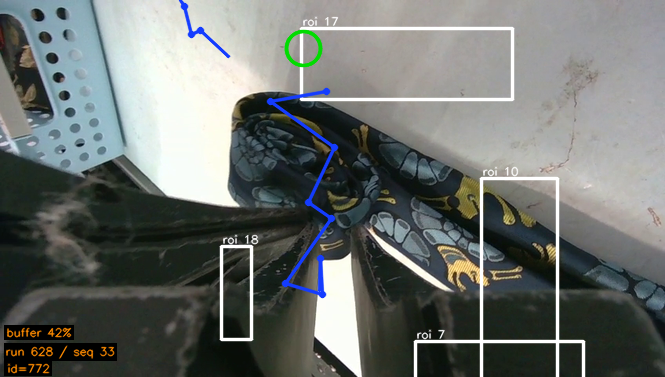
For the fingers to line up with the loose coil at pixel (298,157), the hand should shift 1.6 cm left.
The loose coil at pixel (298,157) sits 15.8 cm from the camera.
